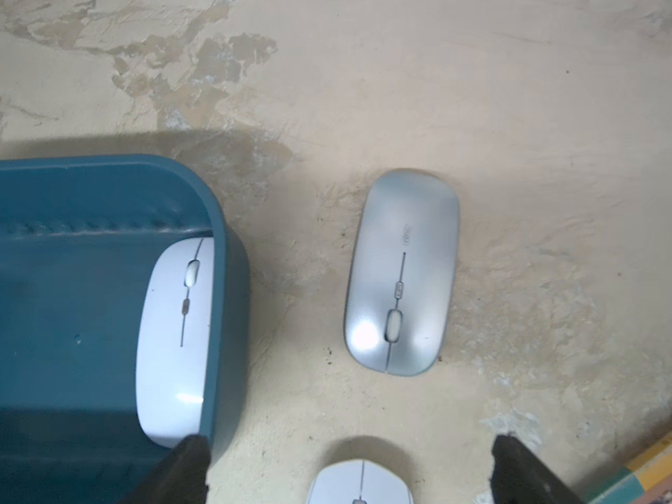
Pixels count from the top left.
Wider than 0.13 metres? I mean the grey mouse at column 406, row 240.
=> no
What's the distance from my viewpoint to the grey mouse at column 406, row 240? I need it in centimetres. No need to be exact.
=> around 20 centimetres
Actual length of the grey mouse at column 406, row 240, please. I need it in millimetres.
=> around 110 millimetres
